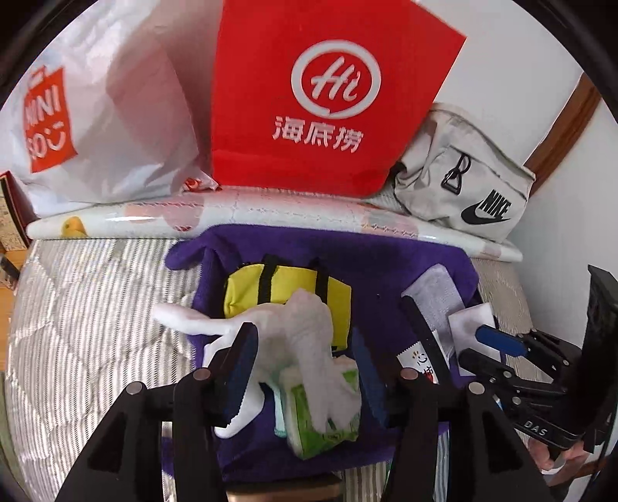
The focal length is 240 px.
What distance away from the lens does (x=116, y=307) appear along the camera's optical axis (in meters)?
0.171

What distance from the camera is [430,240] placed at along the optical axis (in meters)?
0.274

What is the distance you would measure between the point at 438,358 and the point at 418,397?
0.651 feet

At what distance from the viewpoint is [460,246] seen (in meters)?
0.297

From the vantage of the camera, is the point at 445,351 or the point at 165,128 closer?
the point at 165,128

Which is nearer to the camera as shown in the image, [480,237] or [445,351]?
[445,351]

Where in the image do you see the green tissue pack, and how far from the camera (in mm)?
(303, 431), 131 mm

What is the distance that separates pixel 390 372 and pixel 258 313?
90 millimetres

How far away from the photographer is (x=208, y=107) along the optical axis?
0.200m

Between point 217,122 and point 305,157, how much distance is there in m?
0.106

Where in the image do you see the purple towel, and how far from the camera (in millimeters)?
[386,270], 260 millimeters

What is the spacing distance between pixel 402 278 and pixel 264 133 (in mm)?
223

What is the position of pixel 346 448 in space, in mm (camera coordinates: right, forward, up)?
(31, 141, -138)

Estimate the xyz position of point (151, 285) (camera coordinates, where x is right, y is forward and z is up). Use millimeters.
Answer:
(-147, 193, -17)

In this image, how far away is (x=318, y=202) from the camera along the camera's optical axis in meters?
0.252

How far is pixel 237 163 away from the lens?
24.6cm

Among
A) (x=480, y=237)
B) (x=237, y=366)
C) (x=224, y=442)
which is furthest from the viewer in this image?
(x=480, y=237)

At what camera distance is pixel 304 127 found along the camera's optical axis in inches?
8.39

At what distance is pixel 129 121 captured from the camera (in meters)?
0.125
